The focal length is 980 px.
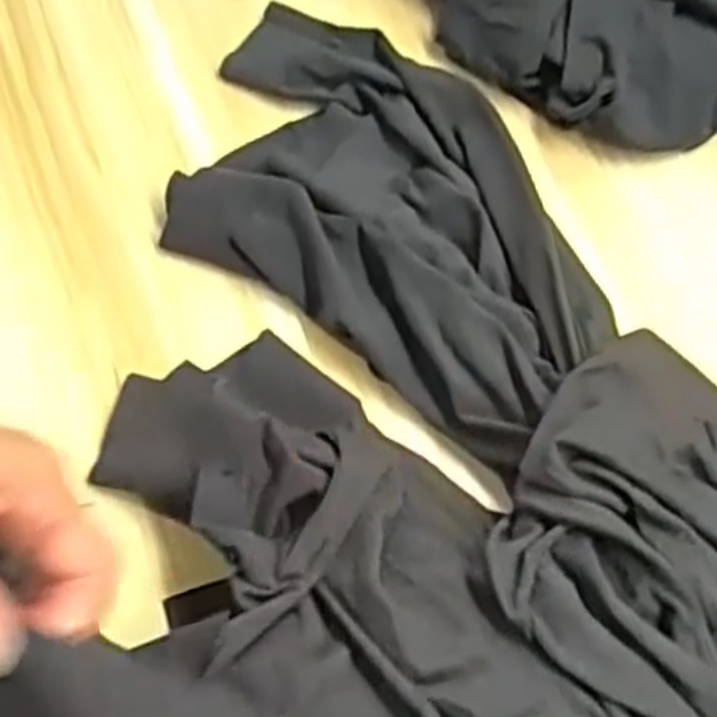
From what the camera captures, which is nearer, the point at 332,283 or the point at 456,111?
the point at 332,283

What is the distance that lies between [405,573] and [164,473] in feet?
0.472

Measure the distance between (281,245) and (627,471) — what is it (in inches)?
10.02

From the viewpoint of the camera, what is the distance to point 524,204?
64.5 cm

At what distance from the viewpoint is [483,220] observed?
2.083 feet

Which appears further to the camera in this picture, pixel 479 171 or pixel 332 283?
pixel 479 171

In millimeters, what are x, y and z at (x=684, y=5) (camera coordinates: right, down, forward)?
(221, -239, 682)

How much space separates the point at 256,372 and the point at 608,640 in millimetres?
263

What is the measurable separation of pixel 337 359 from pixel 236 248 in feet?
0.318

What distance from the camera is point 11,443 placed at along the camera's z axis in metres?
0.328

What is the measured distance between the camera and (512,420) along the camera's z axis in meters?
0.569

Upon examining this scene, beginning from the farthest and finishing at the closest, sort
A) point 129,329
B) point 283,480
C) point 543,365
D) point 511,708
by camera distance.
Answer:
point 129,329, point 543,365, point 283,480, point 511,708

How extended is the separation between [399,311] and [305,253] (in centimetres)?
6.7

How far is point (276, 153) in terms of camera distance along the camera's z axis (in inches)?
26.08

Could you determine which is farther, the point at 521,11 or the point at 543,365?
the point at 521,11

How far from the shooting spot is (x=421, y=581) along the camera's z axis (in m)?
0.515

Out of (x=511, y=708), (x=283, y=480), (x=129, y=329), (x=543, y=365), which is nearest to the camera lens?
(x=511, y=708)

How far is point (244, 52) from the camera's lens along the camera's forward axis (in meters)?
0.708

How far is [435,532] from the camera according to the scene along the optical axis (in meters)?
0.534

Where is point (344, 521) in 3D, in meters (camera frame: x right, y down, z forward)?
(-0.008, 0.086, 0.510)

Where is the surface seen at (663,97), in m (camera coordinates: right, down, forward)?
(0.207, -0.177, 0.681)

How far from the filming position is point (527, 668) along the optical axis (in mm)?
463

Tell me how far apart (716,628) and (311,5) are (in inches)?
21.40
